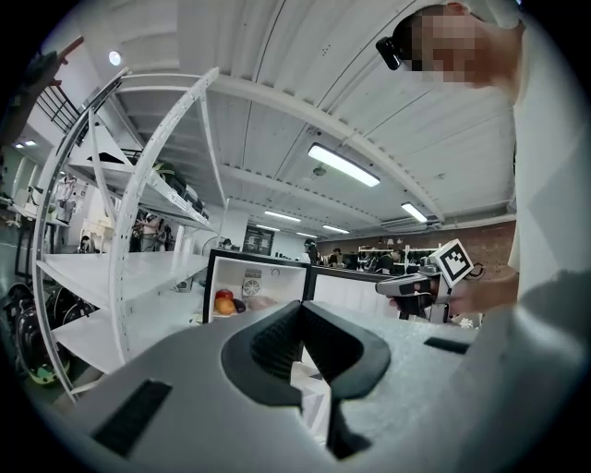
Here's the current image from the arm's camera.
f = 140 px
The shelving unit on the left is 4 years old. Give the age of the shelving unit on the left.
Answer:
The shelving unit is 4 years old.
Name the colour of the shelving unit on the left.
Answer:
White
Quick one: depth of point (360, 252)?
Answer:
433 centimetres.
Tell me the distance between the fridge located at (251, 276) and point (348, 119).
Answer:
191 centimetres.
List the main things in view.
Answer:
Shelving unit, open box-like cabinet, red and orange round items, gripper jaws, person, handheld device with a square marker, ceiling lights
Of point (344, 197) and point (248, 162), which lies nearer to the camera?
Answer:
Point (248, 162).
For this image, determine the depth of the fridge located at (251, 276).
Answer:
70 centimetres.
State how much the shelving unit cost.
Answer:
Can't tell from the photo
